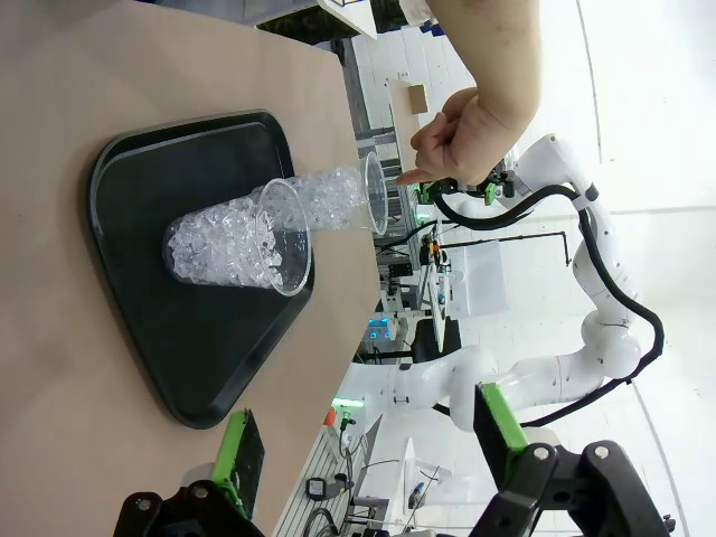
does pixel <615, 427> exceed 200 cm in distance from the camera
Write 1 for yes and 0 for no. 1
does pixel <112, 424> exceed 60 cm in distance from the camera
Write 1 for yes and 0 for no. 0
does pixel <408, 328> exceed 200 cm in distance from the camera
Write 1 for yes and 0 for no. 1
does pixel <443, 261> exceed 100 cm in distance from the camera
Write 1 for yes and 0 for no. 1
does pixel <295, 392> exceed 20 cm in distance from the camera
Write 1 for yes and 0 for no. 1
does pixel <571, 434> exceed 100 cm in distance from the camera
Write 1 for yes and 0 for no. 1
